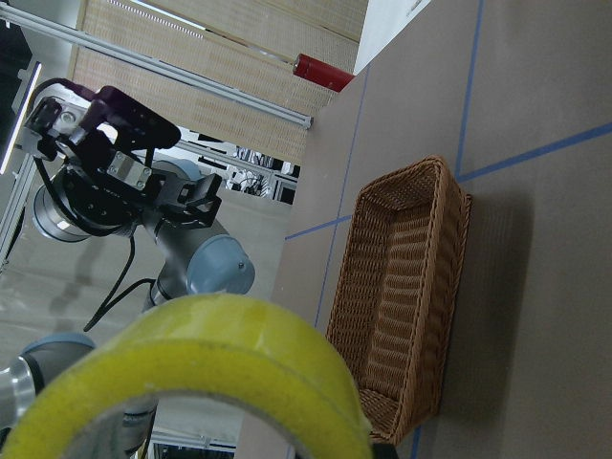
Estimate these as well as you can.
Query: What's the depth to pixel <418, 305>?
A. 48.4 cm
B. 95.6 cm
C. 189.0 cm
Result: A
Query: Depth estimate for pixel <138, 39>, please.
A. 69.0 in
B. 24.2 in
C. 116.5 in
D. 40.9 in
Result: A
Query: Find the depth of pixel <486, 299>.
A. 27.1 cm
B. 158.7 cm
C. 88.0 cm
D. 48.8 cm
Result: D
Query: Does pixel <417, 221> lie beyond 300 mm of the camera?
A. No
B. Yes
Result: B
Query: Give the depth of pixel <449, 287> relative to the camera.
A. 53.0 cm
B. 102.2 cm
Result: A
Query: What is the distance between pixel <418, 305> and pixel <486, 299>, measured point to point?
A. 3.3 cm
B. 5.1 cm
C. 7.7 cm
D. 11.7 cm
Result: C
